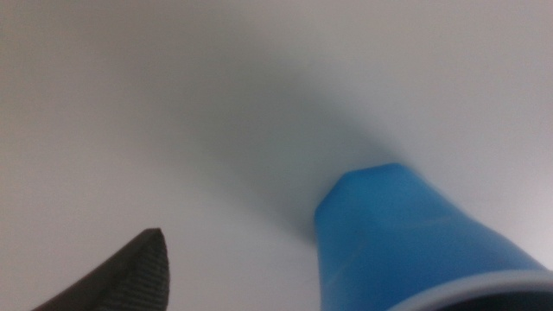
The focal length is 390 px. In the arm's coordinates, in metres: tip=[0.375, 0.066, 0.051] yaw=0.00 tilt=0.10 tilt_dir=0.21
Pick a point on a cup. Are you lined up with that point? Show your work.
Cup: pixel (415, 246)
Where the gripper would land: (279, 215)
Gap right in the picture ≈ 0.035 m
Gap up in the picture ≈ 0.006 m (as if seen from straight overhead; perspective puts the point's pixel below the landing spot)
Picture right, in the arm's axes = (cos(yaw), sin(yaw)) = (cos(0.00), sin(0.00)) = (1.000, 0.000)
Picture up, in the arm's axes = (-sin(yaw), cos(yaw)) = (0.000, 1.000)
Move = gap right × picture right + gap up × picture up = 0.035 × (1.000, 0.000) + 0.006 × (0.000, 1.000) = (0.035, 0.006) m
New position = tip + move = (0.375, 0.066) + (0.035, 0.006) = (0.410, 0.072) m
Length of the move = √(0.035² + 0.006²) = 0.036 m
Lined up (within 0.02 m)? 0.036 ≥ 0.02, so no
